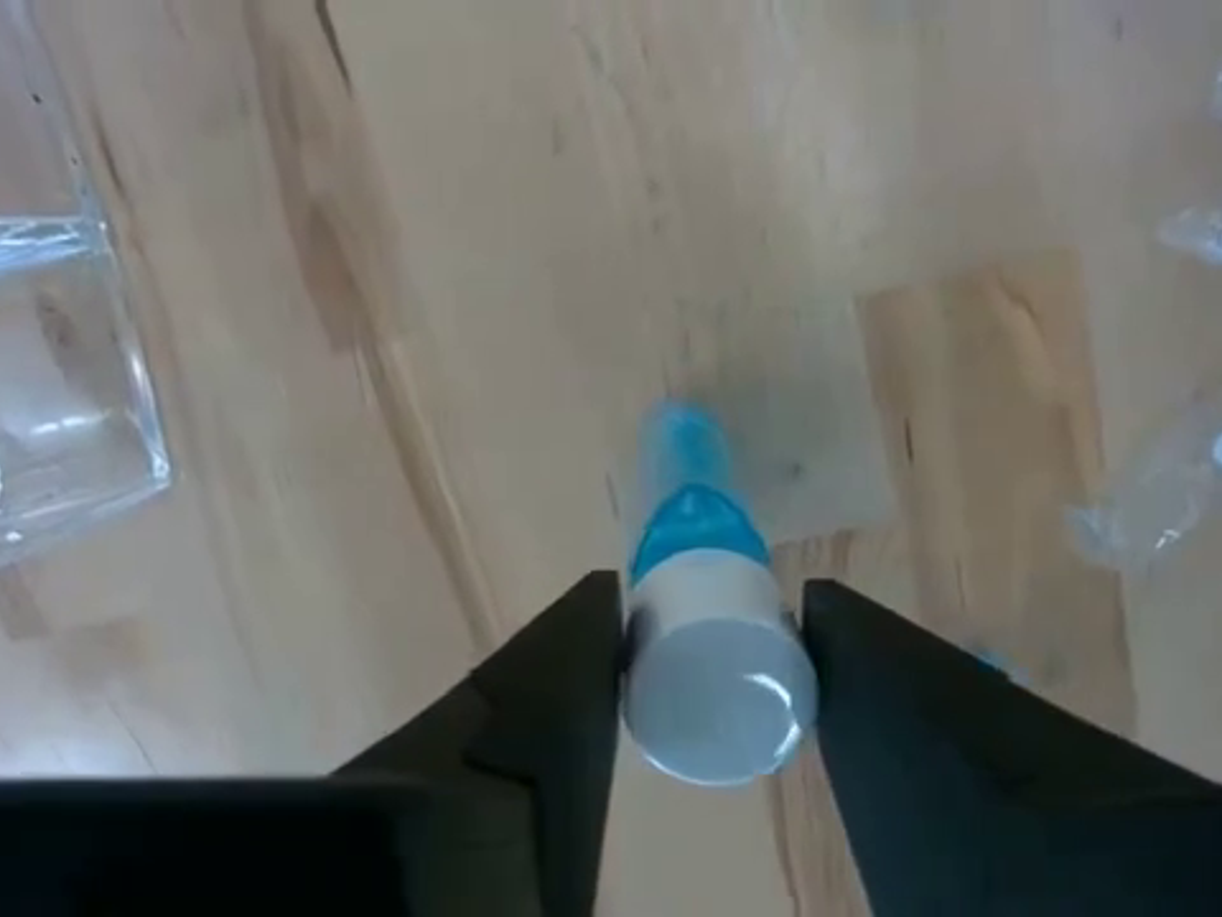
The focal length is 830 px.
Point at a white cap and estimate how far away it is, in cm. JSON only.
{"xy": [719, 678], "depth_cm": 9.1}
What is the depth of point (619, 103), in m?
0.161
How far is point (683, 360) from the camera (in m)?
0.173
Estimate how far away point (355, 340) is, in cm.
17.7
